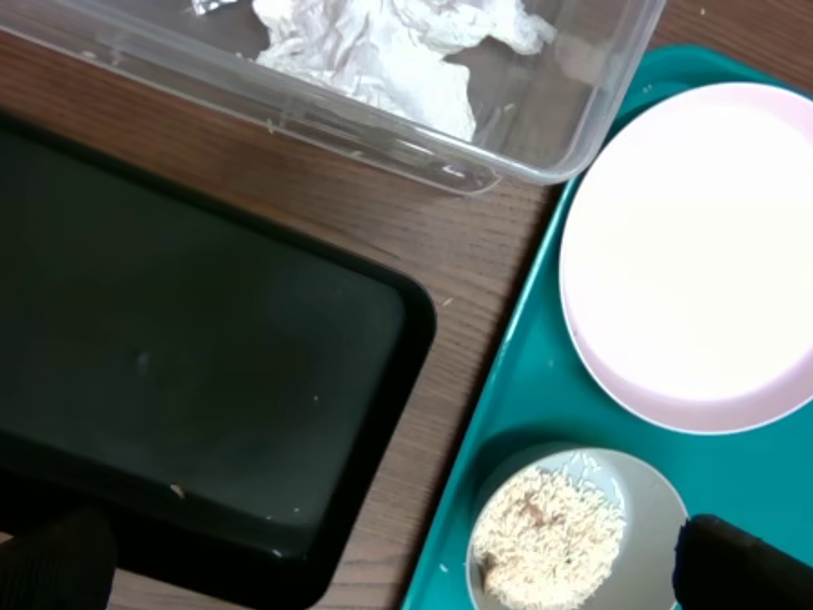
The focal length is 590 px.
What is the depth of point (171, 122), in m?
0.296
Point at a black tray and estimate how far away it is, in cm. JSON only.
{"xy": [98, 345], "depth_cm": 30.8}
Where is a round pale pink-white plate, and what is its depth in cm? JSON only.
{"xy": [728, 236], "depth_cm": 32.7}
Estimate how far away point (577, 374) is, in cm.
33.6
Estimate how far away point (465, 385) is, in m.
0.334
